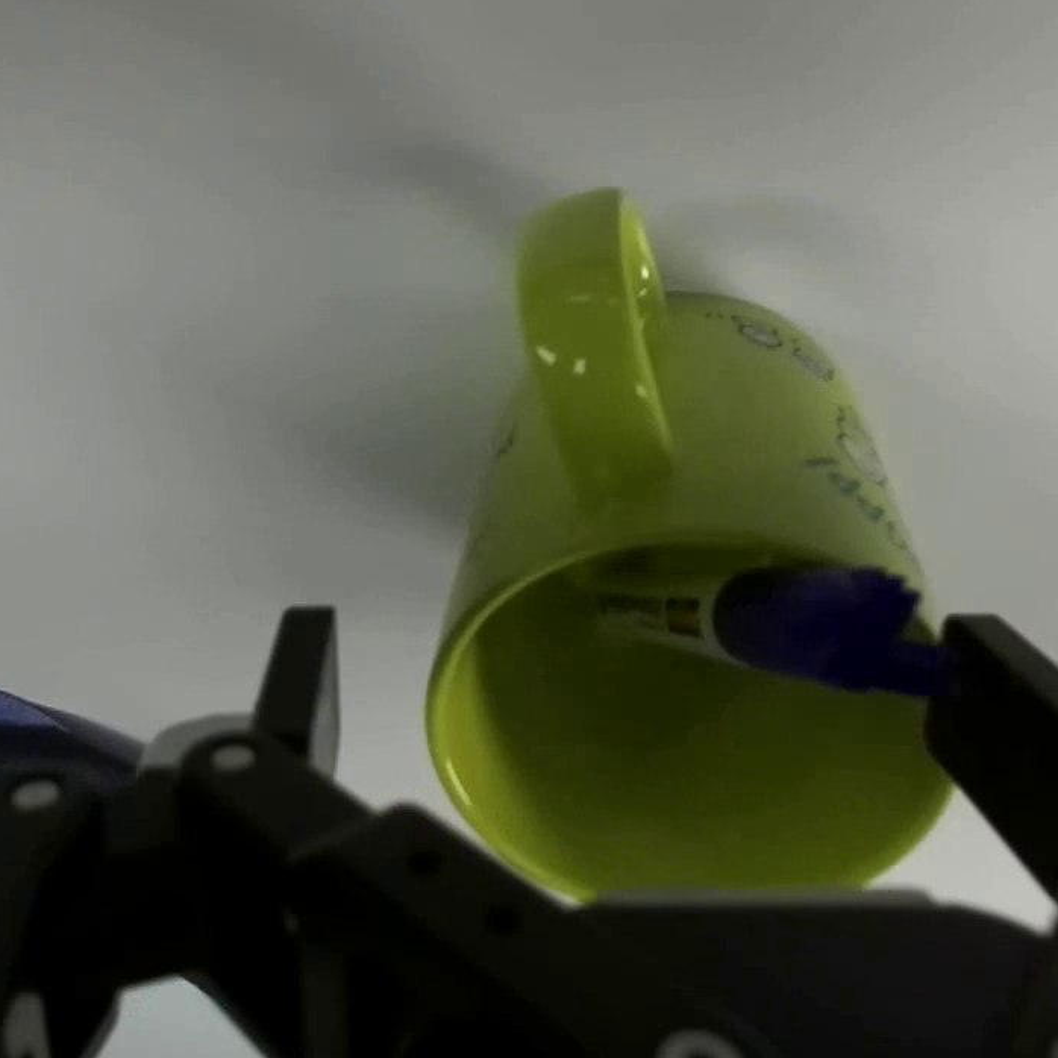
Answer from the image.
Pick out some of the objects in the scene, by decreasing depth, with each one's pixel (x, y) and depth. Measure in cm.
yellow-green mug: [705, 434], 18.3 cm
blue marker: [832, 626], 14.5 cm

